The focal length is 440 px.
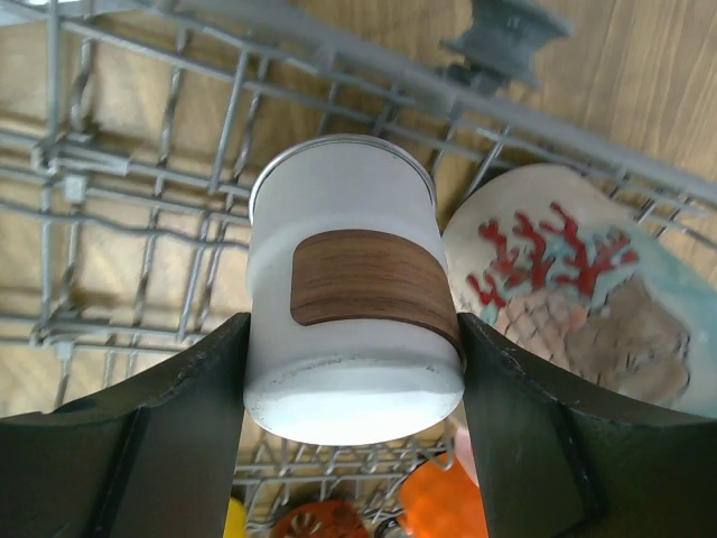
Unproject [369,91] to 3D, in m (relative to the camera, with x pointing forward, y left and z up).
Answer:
(0.184, -0.003, 0.076)

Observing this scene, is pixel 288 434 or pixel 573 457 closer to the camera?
pixel 573 457

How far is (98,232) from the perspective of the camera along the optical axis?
7.47 inches

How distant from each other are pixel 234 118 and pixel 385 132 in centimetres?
6.5

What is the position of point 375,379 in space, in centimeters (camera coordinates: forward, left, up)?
(10.7, -0.3, -2.6)

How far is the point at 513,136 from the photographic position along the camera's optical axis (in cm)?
20.8

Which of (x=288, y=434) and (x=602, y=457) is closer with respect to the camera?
(x=602, y=457)

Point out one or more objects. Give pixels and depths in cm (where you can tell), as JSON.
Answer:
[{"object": "rack wires", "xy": [134, 213]}, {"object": "wood-grain band", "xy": [353, 303]}, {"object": "cream coral-patterned mug", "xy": [583, 303], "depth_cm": 15.4}]

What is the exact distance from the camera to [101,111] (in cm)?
16.3

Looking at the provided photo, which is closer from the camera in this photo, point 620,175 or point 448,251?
point 448,251

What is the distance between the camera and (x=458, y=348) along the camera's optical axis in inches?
4.83

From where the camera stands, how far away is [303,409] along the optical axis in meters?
0.115

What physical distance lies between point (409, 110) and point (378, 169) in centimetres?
6.3

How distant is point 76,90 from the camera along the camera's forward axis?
155 mm

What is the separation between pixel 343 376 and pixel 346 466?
0.266m

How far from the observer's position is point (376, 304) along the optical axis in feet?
0.360

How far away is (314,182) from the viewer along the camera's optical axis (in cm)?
13.9

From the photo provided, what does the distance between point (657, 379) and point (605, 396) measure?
6.5 cm
